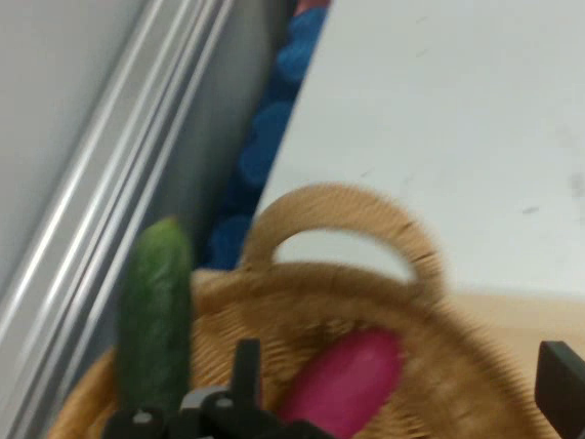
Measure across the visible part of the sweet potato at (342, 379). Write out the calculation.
Actual span ≈ 4.3 cm
Edges: (319, 356), (377, 414)
Apparent span = √((377 - 319)² + (414 - 356)²) = 82 px
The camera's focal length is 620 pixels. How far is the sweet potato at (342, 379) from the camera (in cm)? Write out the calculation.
Distance = focal length · actual span / apparent span = 620 · 4.3 / 82 = 32.5 cm
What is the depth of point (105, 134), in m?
0.568
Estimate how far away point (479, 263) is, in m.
0.411
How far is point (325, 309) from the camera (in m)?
0.359
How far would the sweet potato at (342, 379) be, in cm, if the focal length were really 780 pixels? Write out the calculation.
Distance = focal length · actual span / apparent span = 780 · 4.3 / 82 = 40.9 cm
